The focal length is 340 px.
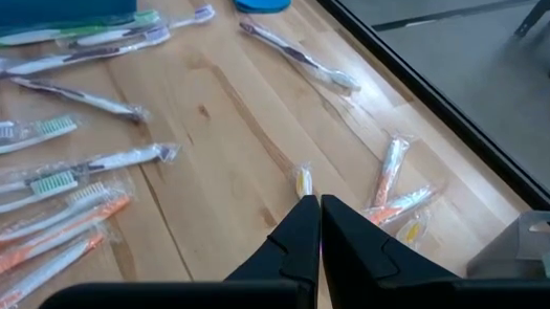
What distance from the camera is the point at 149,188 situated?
1.036 ft

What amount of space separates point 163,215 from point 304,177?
132mm

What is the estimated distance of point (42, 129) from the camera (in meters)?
0.331

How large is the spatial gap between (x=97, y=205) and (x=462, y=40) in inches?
104.66

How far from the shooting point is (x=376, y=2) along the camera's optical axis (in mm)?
2444

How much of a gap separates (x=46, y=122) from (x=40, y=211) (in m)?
0.098

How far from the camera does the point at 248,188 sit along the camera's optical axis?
0.332 meters

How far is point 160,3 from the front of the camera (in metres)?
0.492

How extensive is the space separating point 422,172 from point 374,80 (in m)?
0.155

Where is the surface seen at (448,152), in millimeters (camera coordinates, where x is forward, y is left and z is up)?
(405, -213, 3)

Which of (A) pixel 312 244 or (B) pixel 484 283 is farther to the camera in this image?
(A) pixel 312 244

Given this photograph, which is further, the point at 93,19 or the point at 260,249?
the point at 93,19

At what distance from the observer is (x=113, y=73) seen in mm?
394

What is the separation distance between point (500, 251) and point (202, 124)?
12.09 inches

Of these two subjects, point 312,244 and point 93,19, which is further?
point 93,19

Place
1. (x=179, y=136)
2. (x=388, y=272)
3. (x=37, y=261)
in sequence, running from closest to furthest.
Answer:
(x=388, y=272)
(x=37, y=261)
(x=179, y=136)

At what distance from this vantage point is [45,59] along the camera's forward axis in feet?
1.237

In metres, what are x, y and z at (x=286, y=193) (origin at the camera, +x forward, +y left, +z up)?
(0.335, -0.012, -0.038)

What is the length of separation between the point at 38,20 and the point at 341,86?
364 mm

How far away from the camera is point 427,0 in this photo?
8.557ft

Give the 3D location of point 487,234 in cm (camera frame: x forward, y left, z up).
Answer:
(34.2, -22.2, -8.3)

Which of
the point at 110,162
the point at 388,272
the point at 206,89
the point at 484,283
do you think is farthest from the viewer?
the point at 206,89

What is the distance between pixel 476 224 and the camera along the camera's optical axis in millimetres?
346
